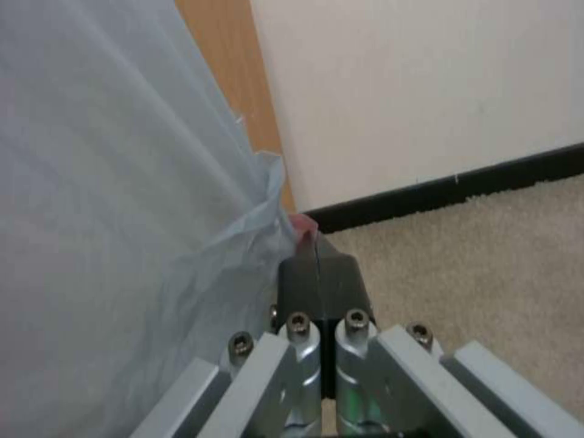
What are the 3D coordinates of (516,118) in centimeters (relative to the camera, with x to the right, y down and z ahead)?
(49.2, -16.7, 64.2)

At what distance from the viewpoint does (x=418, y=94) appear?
626mm

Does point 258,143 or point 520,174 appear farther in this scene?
point 520,174

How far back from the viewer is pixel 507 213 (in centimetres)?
61.6

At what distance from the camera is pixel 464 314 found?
1.595 ft

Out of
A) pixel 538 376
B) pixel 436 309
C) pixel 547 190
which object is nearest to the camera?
pixel 538 376

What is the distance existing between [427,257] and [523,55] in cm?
36.3

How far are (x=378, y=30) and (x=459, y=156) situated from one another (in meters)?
0.294

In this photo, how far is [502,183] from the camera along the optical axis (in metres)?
0.677

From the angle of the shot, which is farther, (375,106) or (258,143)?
(375,106)

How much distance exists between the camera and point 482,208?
0.647 metres

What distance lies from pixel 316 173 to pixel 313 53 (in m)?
0.202

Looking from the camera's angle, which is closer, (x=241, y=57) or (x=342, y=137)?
(x=241, y=57)

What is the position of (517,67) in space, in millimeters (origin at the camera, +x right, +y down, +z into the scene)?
(461, -235, 599)

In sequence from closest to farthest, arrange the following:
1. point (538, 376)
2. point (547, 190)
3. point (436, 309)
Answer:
point (538, 376), point (436, 309), point (547, 190)

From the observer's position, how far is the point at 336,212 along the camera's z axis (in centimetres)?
73.0

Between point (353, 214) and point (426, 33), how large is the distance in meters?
0.325

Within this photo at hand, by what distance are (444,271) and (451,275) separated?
0.044 ft

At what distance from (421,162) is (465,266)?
0.706ft

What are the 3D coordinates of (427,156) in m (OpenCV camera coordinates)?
(0.312, -0.110, 0.681)

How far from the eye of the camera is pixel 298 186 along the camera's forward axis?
2.342 feet

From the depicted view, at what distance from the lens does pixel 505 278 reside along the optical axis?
51.4 cm

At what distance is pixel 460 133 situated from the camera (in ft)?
2.157
